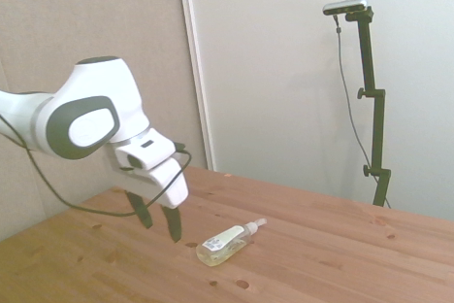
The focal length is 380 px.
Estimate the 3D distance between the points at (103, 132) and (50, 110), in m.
0.077
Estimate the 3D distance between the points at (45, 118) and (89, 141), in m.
0.067
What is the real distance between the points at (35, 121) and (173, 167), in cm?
21.4
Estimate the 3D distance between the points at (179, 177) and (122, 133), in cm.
11.6
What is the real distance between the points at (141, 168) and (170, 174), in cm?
4.9
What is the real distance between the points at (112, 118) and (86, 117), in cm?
4.1
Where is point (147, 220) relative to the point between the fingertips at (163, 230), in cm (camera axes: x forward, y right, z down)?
2.1, -3.4, -1.3
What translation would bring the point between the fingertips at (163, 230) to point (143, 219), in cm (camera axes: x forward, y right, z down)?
1.4, -4.2, -1.7
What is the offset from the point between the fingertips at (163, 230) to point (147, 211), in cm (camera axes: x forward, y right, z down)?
1.9, -3.4, -3.3
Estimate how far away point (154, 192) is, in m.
0.647
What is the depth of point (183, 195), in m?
0.633
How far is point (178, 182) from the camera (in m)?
0.624
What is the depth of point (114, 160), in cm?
63.7
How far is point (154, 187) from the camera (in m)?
0.639
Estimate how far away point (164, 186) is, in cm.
60.8
